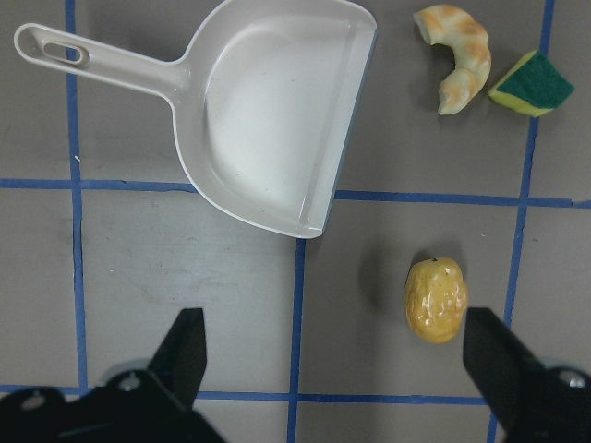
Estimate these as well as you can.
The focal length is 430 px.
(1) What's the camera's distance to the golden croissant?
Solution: About 425 mm.
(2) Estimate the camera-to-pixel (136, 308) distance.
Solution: About 468 mm.
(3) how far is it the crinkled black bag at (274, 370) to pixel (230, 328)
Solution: I can't see the crinkled black bag here.
